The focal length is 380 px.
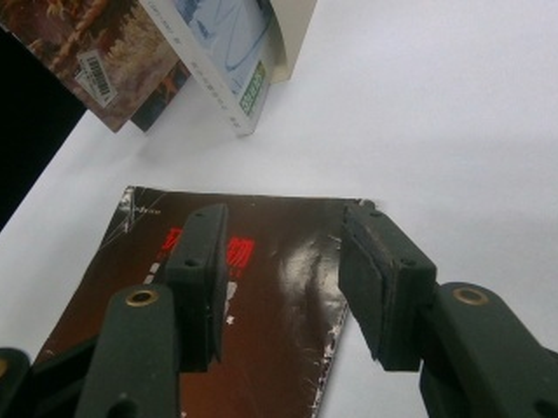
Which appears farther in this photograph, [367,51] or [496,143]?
[367,51]

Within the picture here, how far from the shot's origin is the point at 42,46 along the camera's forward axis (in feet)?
0.846

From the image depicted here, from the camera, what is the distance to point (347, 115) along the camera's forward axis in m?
0.249

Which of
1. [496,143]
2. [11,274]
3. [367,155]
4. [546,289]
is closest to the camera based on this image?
[546,289]

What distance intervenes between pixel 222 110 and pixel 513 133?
17.6 cm

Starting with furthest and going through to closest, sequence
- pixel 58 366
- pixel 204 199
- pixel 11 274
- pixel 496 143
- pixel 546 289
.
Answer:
pixel 11 274 → pixel 204 199 → pixel 496 143 → pixel 546 289 → pixel 58 366

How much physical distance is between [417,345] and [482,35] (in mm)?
222

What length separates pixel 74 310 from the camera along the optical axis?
10.41 inches

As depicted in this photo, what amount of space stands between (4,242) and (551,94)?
1.641 ft

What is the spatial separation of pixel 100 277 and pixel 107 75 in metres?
0.163

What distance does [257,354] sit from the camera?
18.5 cm

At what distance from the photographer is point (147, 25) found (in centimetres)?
30.7

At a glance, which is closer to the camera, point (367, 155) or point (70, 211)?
point (367, 155)

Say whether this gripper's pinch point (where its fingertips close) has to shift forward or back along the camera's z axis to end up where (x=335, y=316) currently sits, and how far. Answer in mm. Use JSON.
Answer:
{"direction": "forward", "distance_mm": 64}

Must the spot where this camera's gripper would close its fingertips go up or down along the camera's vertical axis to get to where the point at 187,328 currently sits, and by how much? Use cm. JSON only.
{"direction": "down", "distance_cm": 1.7}

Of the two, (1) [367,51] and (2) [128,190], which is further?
(2) [128,190]

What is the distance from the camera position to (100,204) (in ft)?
1.133

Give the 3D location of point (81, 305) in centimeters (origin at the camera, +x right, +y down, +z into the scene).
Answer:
(-14.4, 7.0, 26.4)

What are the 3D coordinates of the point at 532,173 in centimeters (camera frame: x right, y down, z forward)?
(11.1, -1.6, 17.5)

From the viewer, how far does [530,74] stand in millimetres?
201

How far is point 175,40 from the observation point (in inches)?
8.80

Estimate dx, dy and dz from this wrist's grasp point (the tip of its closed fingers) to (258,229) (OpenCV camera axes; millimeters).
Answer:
(-13, 5, 113)

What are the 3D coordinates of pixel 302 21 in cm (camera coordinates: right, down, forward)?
(1.9, -15.8, 32.0)

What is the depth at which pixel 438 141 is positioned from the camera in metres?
0.206

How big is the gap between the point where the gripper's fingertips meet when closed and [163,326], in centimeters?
5.6

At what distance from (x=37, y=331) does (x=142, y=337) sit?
298 millimetres

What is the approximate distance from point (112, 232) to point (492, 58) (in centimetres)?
27.9
